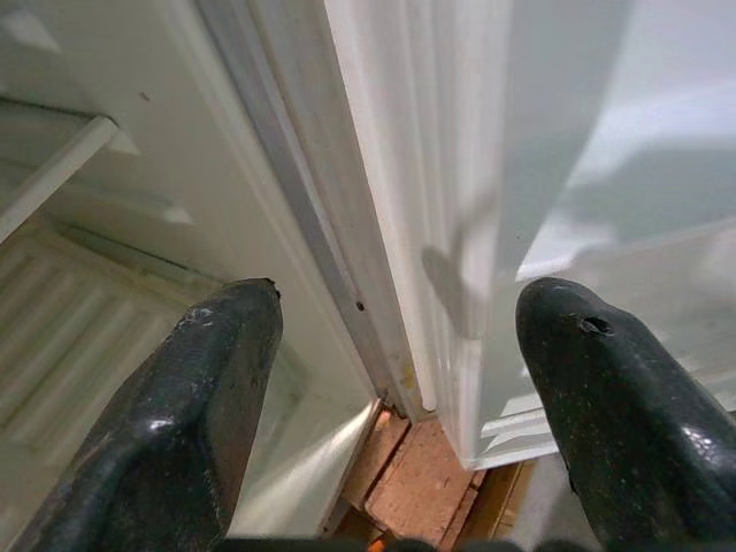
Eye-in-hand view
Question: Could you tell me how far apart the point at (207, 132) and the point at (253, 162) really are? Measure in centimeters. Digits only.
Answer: 2.6

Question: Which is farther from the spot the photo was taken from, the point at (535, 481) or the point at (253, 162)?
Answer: point at (535, 481)

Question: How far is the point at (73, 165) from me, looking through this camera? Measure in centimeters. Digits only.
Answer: 26.3

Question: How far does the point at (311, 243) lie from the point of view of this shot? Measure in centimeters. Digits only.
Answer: 30.1

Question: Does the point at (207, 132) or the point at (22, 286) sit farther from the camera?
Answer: point at (22, 286)

